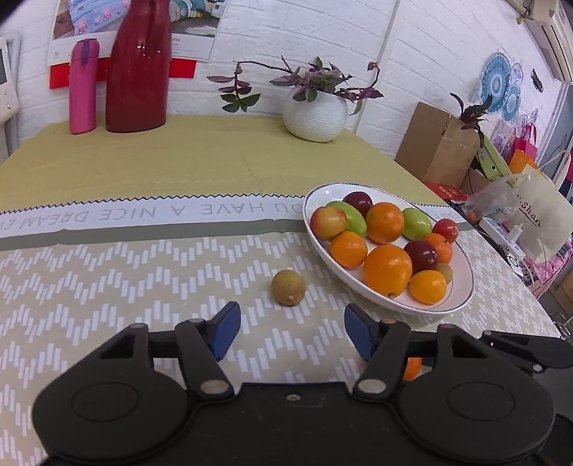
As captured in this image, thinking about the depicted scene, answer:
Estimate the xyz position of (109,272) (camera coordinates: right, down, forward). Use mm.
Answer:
(-147, 22, 174)

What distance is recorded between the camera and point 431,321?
22.2 centimetres

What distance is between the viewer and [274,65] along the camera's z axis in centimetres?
53.4

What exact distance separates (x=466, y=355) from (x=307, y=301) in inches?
5.70

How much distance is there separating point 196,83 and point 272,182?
0.377m

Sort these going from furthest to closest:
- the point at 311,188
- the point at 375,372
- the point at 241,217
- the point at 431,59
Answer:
the point at 431,59, the point at 311,188, the point at 241,217, the point at 375,372

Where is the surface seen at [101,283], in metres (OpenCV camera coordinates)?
(-0.149, 0.029, 0.165)

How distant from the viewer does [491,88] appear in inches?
30.25

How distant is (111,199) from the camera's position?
9.46 inches

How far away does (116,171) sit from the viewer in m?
0.286

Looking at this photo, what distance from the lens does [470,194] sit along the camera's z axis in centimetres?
82.8

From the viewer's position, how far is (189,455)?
0.037 metres

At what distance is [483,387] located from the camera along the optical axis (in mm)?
49

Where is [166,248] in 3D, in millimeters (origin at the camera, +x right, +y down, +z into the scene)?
(-110, 3, 211)

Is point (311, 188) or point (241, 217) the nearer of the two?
point (241, 217)

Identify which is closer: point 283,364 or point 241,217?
point 283,364

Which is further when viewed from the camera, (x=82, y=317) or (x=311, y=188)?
(x=311, y=188)

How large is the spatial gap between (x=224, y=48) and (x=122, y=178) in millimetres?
409

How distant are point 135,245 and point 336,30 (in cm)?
67.2

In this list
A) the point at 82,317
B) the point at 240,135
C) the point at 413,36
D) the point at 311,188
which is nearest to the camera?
the point at 82,317

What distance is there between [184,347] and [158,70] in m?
0.516

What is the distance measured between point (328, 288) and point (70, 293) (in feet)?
0.704

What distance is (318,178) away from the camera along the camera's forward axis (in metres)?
0.394
